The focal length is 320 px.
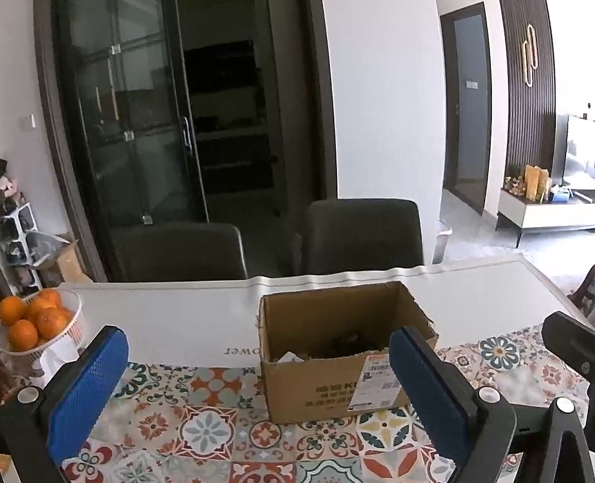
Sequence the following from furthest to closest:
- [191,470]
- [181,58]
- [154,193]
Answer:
[154,193], [181,58], [191,470]

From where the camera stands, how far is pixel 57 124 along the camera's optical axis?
1334 mm

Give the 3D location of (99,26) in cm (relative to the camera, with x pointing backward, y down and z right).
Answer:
(-118.0, -119.9, -103.8)

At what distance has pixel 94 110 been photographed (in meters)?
1.407

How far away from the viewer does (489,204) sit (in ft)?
8.875

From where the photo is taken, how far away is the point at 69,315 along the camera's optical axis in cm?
59.3

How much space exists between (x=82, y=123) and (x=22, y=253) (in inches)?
35.60

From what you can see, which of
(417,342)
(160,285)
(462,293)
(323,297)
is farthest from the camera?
(160,285)

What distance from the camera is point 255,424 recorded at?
0.436 m

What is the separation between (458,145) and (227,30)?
293.5 cm

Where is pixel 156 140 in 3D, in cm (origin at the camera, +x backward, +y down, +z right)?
(-153.7, -55.2, -75.6)

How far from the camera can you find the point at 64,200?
4.970 ft

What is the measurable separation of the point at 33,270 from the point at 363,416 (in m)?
2.063

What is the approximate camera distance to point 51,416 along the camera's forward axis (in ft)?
0.176

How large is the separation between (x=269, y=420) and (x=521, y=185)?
2.790 m

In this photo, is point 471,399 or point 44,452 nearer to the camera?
point 44,452

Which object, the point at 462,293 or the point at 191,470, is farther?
the point at 462,293

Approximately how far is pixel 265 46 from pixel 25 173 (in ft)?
5.423

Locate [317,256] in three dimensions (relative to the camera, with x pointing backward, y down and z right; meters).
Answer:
(-0.976, 0.047, 0.061)

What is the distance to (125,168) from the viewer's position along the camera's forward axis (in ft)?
5.224

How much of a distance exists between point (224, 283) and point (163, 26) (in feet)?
4.528

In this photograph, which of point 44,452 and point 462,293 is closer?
point 44,452

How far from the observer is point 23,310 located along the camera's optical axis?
1.714 feet
